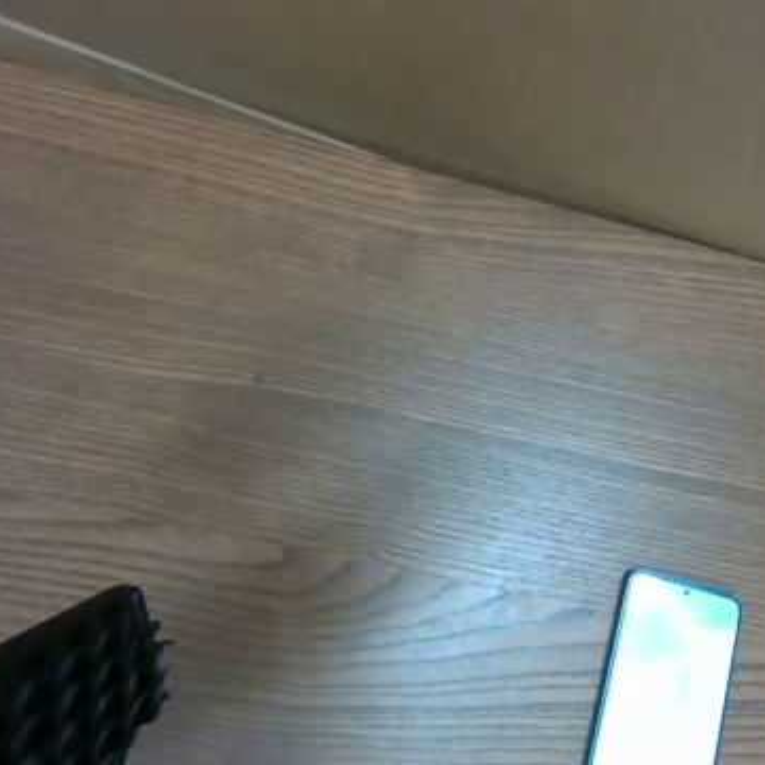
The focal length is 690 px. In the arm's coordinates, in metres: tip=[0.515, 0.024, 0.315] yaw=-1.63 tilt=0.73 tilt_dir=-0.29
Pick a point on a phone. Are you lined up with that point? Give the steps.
Phone: pixel (668, 676)
Going straight down, the gripper lands at: (372, 573)
Error right in the picture ~ 0.175 m
Error up in the picture ~ -0.058 m
Picture right, in the arm's axes = (cos(yaw), sin(yaw)) = (cos(-1.63), sin(-1.63)) = (-0.059, -0.998)
Picture up, in the arm's axes = (-sin(yaw), cos(yaw)) = (0.998, -0.059)
Move = error right * picture right + error up * picture up = 0.175 * (-0.059, -0.998) + (-0.058) * (0.998, -0.059) = (-0.068, -0.171) m
Target = tip + move = (0.515, 0.024) + (-0.068, -0.171) = (0.447, -0.147) m
Length of the move = sqrt((-0.068)**2 + (-0.171)**2) = 0.184 m
Lined up (within 0.02 m)? 0.184 >= 0.02, so no
